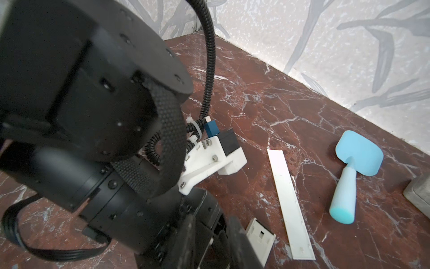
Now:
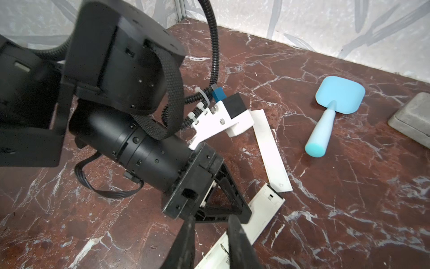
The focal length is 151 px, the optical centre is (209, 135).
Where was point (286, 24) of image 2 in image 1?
[306, 65]
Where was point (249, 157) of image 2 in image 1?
[266, 206]
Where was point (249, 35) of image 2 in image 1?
[268, 66]
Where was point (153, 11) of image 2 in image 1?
[173, 13]
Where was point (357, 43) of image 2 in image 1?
[370, 101]
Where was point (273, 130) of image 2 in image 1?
[293, 177]
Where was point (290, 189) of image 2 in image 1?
[312, 257]
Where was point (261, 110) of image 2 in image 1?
[280, 151]
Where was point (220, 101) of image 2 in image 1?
moved
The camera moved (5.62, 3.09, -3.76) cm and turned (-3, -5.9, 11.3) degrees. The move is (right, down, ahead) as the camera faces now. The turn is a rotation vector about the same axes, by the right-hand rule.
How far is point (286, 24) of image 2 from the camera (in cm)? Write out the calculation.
Same point in image 1: (306, 65)
Lens distortion: small, but non-square pixels can throw off triangulation
Depth ≈ 43.6 cm
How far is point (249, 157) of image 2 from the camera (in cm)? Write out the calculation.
Same point in image 1: (266, 206)
Lens distortion: small, but non-square pixels can throw off triangulation
Depth ≈ 25.3 cm
